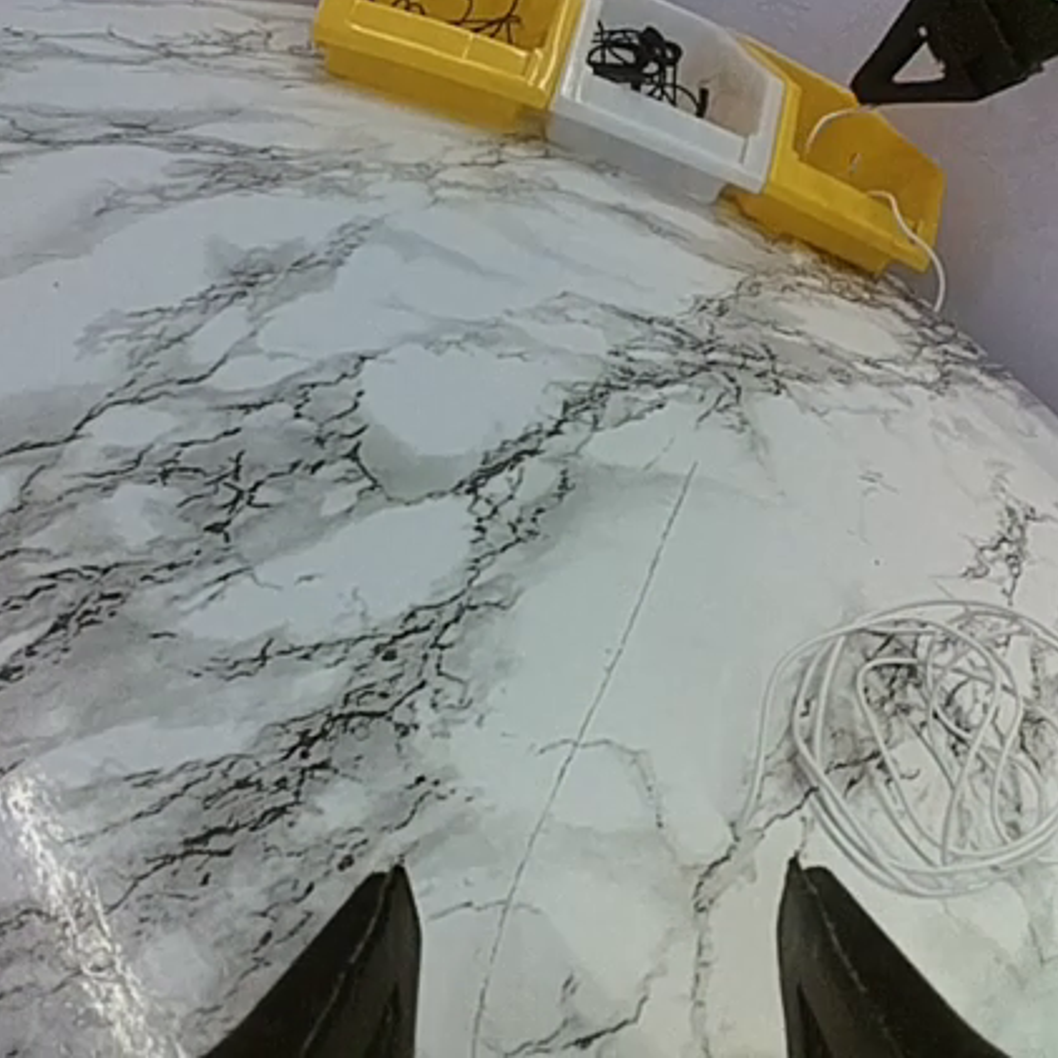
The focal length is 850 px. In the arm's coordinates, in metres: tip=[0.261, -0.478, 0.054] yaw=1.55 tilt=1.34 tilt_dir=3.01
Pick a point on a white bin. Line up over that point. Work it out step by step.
White bin: pixel (629, 129)
Spot straight below the gripper: (483, 995)
Error right in the image ≈ 0.025 m
Error up in the image ≈ 0.376 m
Image right, in the arm's axes = (cos(yaw), sin(yaw)) = (cos(1.55), sin(1.55)) = (0.021, 1.000)
Image up, in the arm's axes = (-sin(yaw), cos(yaw)) = (-1.000, 0.021)
Move = error right × image right + error up × image up = 0.025 × (0.021, 1.000) + 0.376 × (-1.000, 0.021) = (-0.375, 0.033) m
Goal = tip + move = (0.261, -0.478) + (-0.375, 0.033) = (-0.114, -0.445) m
Distance to move = √((-0.375)² + 0.033²) = 0.376 m
Lined up before moving (within 0.02 m)? 0.376 ≥ 0.02, so no
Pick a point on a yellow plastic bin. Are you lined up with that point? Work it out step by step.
Yellow plastic bin: pixel (393, 33)
Spot straight below the gripper: (483, 995)
Error right in the image ≈ -0.099 m
Error up in the image ≈ 0.366 m
Image right, in the arm's axes = (cos(yaw), sin(yaw)) = (cos(1.55), sin(1.55)) = (0.021, 1.000)
Image up, in the arm's axes = (-sin(yaw), cos(yaw)) = (-1.000, 0.021)
Move = error right × image right + error up × image up = -0.099 × (0.021, 1.000) + 0.366 × (-1.000, 0.021) = (-0.368, -0.091) m
Goal = tip + move = (0.261, -0.478) + (-0.368, -0.091) = (-0.107, -0.569) m
Distance to move = √((-0.368)² + (-0.091)²) = 0.379 m
Lined up (within 0.02 m)? 0.379 ≥ 0.02, so no
